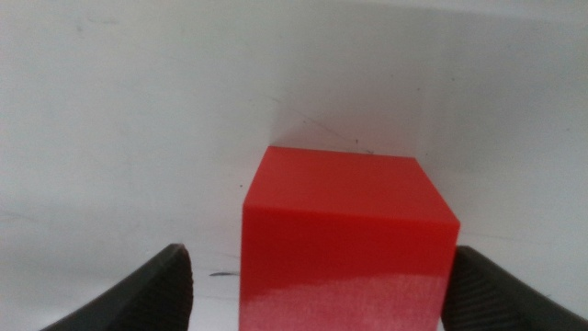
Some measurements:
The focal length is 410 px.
1. My hand camera: how far up or down to the red cube at (347,229) from my aim?
A) up by 2 cm
B) down by 2 cm
A)
